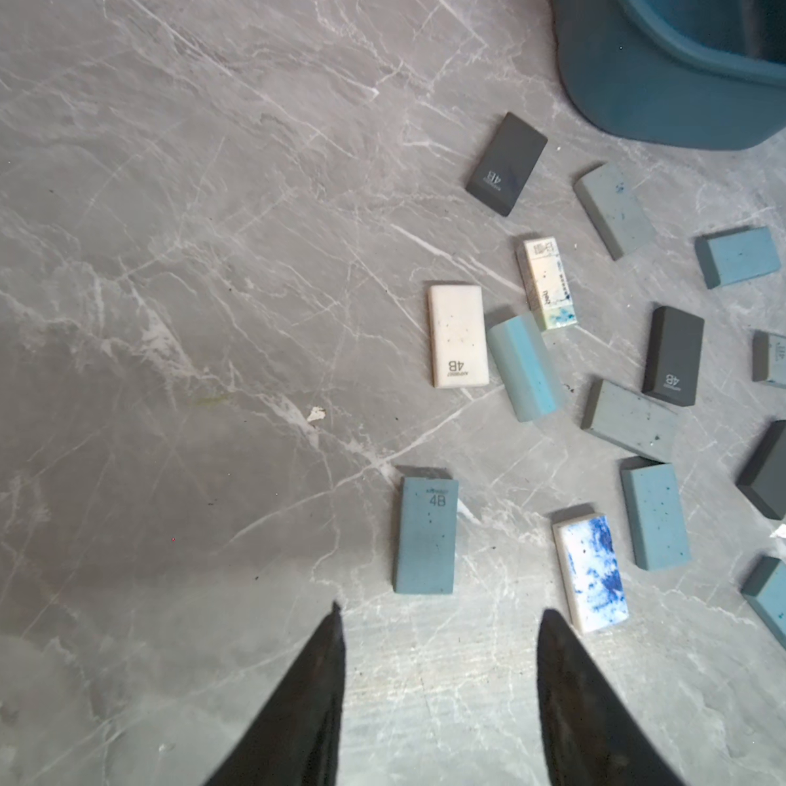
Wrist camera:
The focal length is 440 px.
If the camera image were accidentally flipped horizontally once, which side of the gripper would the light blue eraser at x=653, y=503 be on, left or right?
left

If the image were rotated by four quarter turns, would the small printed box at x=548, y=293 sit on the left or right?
right

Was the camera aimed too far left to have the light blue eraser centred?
yes

